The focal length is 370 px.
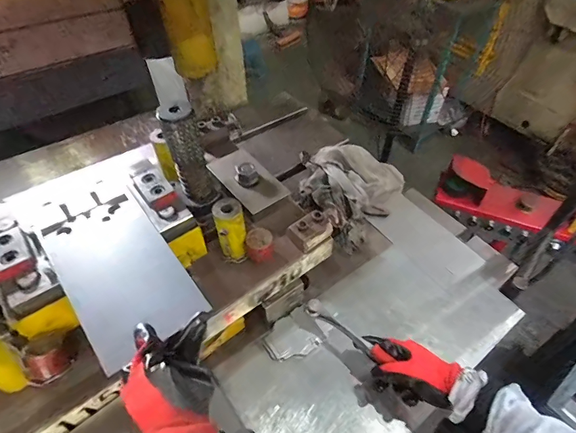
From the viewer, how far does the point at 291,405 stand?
22.15 inches

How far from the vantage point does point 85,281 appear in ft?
1.523

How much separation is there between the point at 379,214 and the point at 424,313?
0.231 m

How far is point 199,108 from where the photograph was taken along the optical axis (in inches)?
39.80

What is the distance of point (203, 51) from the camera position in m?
0.339

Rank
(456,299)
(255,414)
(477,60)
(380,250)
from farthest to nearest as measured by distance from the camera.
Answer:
(477,60) > (380,250) > (456,299) > (255,414)

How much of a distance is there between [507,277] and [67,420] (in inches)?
28.87

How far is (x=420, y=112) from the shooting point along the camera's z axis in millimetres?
2340

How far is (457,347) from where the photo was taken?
622mm

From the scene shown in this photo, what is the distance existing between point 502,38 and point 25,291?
2504 millimetres

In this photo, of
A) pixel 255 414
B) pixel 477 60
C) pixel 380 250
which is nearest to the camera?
pixel 255 414

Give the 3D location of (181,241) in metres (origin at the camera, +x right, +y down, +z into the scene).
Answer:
(-0.149, 0.035, 0.543)

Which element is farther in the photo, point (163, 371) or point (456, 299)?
point (456, 299)

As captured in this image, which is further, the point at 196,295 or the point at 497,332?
the point at 497,332

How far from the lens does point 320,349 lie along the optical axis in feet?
1.987

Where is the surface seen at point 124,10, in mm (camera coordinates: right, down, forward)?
(-135, -172, 325)

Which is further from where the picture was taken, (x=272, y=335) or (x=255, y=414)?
(x=272, y=335)

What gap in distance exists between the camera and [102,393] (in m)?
0.475

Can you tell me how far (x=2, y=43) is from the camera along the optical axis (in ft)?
0.964

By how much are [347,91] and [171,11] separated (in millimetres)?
2291

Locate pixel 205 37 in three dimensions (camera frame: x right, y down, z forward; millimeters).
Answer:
(-71, -157, 334)

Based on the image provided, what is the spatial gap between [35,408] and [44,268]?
15.7 centimetres

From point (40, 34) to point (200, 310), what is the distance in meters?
0.300
